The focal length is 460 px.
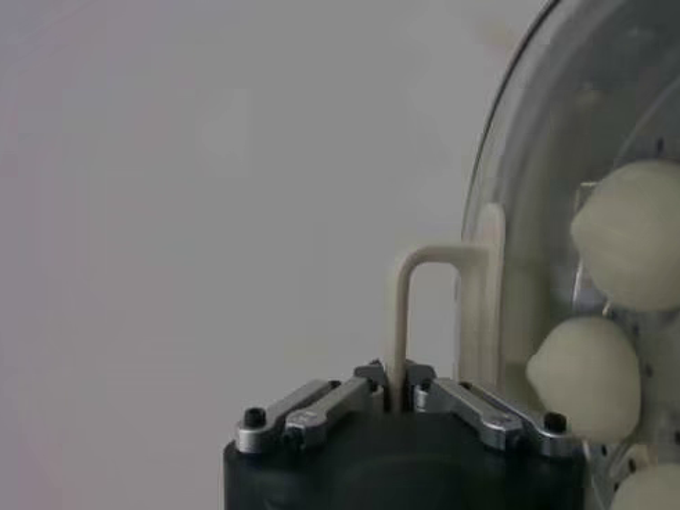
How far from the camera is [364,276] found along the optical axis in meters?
0.530

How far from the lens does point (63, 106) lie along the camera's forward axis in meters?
0.544

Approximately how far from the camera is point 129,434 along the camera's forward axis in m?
0.521

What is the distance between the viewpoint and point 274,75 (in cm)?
54.4

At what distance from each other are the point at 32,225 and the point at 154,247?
13.8cm

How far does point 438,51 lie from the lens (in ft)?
1.780

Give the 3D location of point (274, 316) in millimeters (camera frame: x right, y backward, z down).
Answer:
(-73, -529, 70)

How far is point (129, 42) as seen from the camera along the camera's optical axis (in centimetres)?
54.8

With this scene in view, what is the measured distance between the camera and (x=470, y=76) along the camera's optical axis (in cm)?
53.9

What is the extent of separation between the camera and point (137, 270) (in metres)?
0.533

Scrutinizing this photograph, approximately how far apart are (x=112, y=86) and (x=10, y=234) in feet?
0.666

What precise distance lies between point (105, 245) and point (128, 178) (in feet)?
0.266

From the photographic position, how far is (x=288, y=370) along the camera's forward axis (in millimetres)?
524

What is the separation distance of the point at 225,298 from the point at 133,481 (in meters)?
0.223

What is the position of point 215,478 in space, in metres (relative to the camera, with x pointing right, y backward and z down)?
(-0.138, -0.517, 0.250)

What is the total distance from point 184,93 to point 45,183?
0.616 feet

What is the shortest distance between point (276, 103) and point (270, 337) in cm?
27.2

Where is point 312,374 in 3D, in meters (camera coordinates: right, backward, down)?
(-0.031, -0.524, 0.137)
